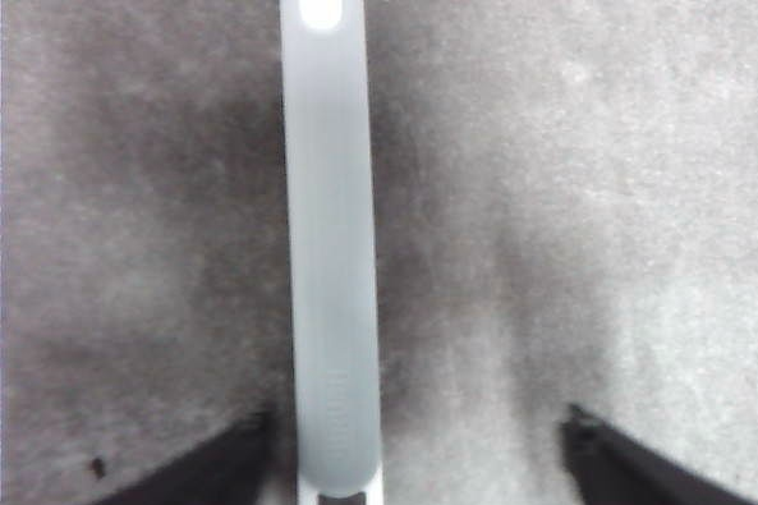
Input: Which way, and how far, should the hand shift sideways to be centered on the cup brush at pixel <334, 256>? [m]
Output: To be in line with the cup brush at pixel <334, 256>, the fingertips should slide 0.019 metres left.
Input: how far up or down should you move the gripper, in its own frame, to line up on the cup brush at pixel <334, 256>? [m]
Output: The gripper's vertical error to the cup brush at pixel <334, 256>, expressed in its own frame, is 0.038 metres up.
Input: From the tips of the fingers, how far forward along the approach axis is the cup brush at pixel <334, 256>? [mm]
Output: The fingertips would draw even with the cup brush at pixel <334, 256> after a forward move of 8 millimetres.
